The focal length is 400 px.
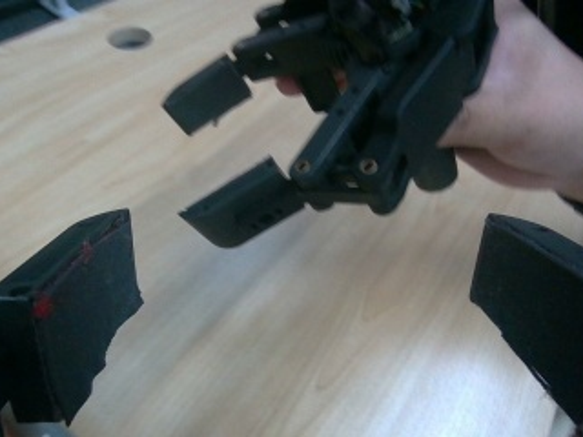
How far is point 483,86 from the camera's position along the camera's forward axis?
0.529 ft

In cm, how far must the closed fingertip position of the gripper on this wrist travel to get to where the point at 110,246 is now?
5.5

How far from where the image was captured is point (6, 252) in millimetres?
268

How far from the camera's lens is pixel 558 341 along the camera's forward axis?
7.4 cm

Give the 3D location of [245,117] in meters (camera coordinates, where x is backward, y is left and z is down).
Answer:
(-0.387, 0.046, -0.100)

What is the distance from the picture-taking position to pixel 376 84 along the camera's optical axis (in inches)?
5.61

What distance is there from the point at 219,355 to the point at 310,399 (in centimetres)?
6.2

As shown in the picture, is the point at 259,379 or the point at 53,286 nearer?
the point at 53,286

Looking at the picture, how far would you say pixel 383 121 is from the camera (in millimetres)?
131

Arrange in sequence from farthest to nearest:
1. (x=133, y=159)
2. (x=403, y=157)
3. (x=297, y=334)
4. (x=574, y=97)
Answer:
(x=133, y=159), (x=297, y=334), (x=574, y=97), (x=403, y=157)

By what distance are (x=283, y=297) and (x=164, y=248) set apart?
0.10 metres

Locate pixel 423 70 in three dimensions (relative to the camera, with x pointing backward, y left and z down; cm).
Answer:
(-13.7, -4.5, -5.1)

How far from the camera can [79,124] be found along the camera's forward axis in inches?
13.88

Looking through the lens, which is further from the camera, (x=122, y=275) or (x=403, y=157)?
(x=403, y=157)

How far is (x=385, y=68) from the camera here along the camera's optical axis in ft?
0.48

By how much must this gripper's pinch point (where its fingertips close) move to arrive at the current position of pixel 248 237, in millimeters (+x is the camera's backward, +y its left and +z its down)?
(-29, 19, 0)

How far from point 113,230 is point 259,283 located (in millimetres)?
212

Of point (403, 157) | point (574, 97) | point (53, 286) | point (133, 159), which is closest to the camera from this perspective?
point (53, 286)

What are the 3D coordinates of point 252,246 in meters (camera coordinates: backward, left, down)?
(-0.300, 0.030, 0.022)

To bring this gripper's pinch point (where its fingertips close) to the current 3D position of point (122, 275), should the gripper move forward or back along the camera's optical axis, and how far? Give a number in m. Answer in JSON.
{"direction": "back", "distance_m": 0.036}

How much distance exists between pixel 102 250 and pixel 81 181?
28.3 centimetres

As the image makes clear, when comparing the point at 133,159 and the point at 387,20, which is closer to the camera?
the point at 387,20

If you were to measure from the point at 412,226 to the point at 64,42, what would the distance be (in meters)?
0.42

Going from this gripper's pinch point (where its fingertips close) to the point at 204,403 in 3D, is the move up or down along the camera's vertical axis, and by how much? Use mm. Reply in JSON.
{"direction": "down", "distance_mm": 103}

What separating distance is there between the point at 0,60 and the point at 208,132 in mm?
245

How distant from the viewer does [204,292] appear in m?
0.27

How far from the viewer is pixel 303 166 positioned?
13.3cm
